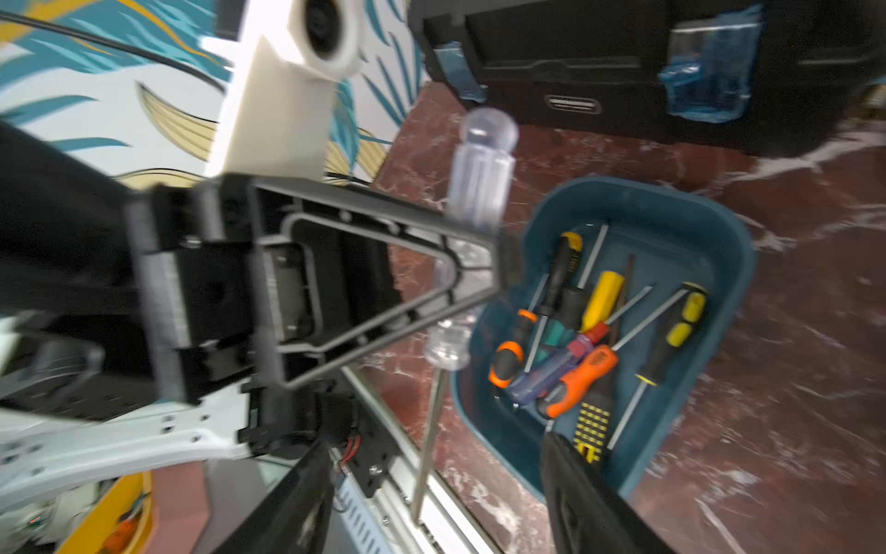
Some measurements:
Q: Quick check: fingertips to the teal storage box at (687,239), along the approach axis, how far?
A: 0.191 metres from the fingertips.
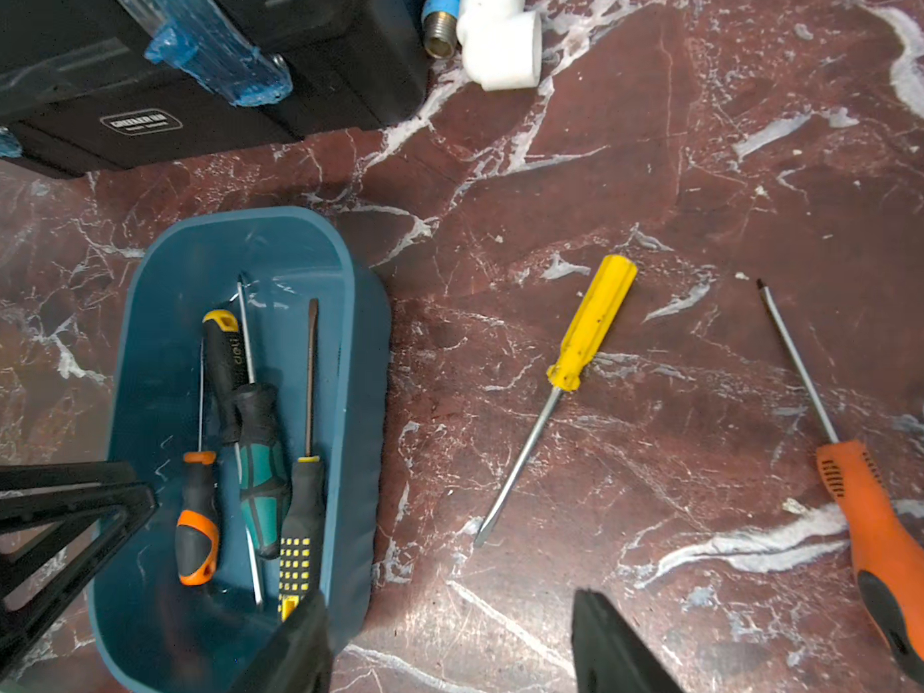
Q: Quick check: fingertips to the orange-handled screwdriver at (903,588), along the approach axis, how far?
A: 0.052 metres from the fingertips.
